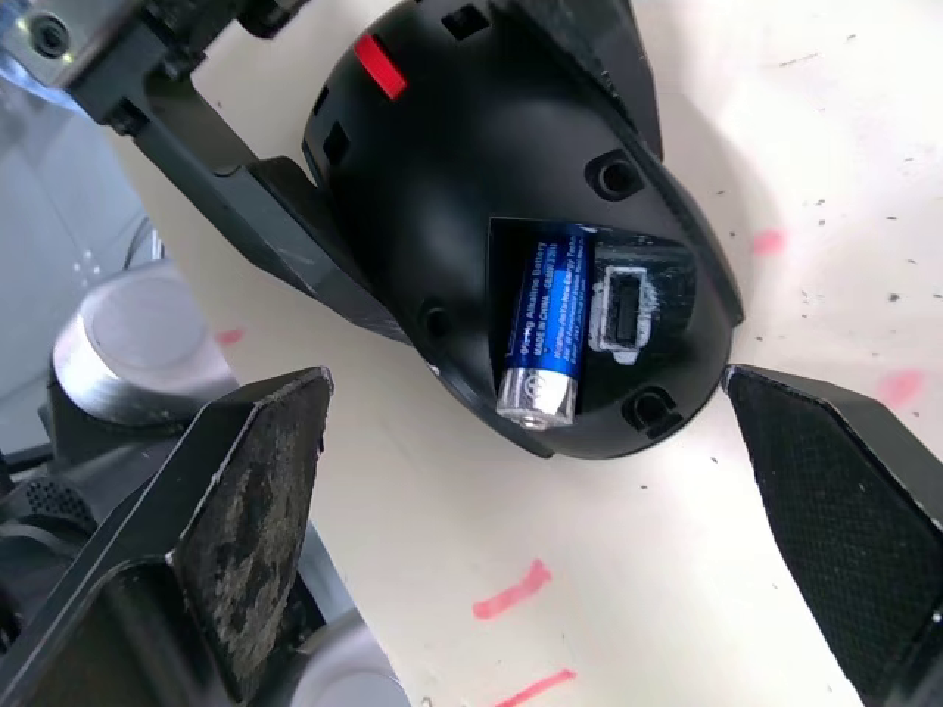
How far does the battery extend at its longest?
4 centimeters
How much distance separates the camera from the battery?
12 centimeters
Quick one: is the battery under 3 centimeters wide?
yep
